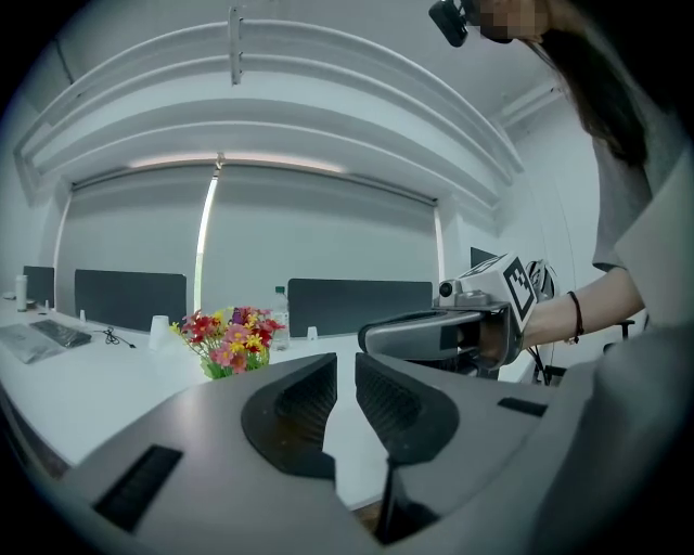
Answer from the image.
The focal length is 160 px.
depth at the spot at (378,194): 43.9 in
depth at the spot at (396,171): 41.6 in
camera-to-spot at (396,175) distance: 42.7 in
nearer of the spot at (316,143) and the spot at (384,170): the spot at (316,143)
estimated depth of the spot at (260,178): 33.1 in
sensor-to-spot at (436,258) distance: 50.0 in
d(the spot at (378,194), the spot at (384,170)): 7.1 in
